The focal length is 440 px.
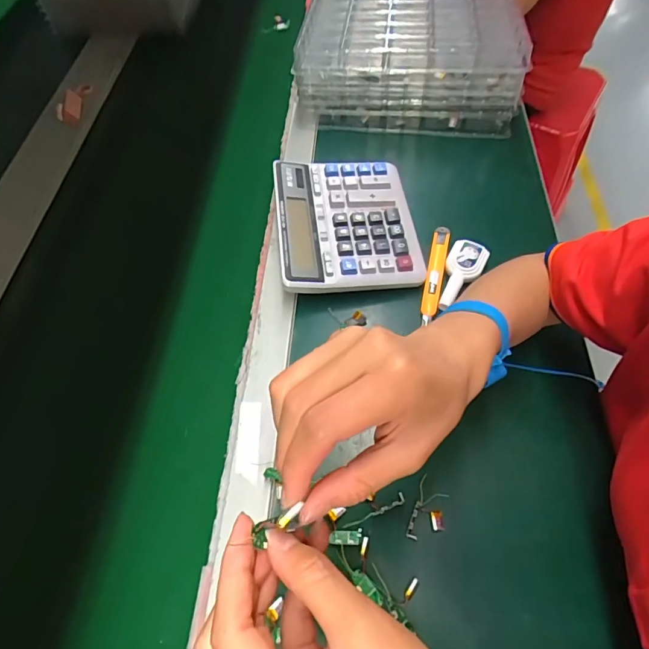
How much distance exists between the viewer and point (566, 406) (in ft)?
1.27

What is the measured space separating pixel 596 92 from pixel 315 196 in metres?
0.92

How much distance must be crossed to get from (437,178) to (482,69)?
0.14m

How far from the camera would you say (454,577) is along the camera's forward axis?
343mm

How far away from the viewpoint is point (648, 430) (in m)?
0.27

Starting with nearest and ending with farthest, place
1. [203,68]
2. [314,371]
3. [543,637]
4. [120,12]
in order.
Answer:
[314,371]
[543,637]
[120,12]
[203,68]

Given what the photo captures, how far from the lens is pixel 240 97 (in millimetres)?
983

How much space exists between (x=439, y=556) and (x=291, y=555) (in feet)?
0.68

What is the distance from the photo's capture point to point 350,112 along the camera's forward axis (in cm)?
59.0

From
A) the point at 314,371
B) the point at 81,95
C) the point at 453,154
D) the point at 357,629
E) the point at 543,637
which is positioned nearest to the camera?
the point at 357,629

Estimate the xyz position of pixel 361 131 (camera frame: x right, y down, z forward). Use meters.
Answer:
(0.053, -0.272, 0.611)

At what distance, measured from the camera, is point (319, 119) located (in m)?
0.61

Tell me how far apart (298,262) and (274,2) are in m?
0.69

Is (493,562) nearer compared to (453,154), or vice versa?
(493,562)

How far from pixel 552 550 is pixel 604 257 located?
0.23 m

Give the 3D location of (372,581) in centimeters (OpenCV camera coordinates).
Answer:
(3.8, 20.0, 34.3)

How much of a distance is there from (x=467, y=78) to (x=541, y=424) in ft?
1.40

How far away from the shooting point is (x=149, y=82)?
3.056 ft

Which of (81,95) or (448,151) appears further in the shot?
(81,95)

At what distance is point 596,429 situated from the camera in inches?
15.07

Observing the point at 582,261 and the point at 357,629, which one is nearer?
the point at 357,629

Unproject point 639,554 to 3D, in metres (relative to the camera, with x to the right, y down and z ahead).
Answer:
(0.204, 0.149, 0.279)

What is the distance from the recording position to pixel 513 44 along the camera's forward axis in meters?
0.52
